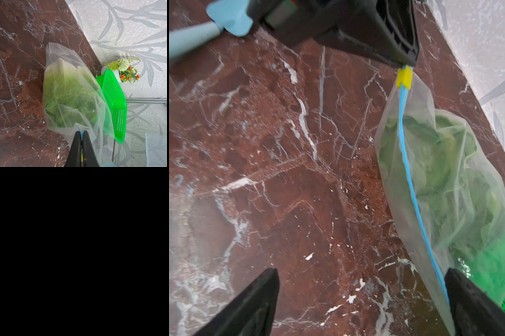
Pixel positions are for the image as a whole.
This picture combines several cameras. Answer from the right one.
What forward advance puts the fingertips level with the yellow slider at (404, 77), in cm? Roughly 8.9 centimeters ahead of the tips.
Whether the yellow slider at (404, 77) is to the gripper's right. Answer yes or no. Yes
